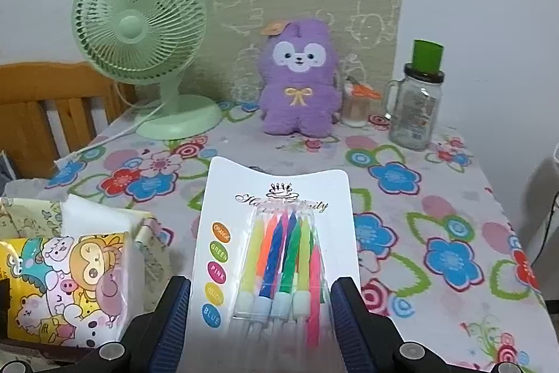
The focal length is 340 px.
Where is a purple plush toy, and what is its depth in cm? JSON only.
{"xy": [298, 60], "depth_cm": 54.5}
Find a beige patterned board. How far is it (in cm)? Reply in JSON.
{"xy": [360, 8], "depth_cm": 55.1}
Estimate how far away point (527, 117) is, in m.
0.592
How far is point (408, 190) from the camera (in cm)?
46.0
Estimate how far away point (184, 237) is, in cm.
38.8
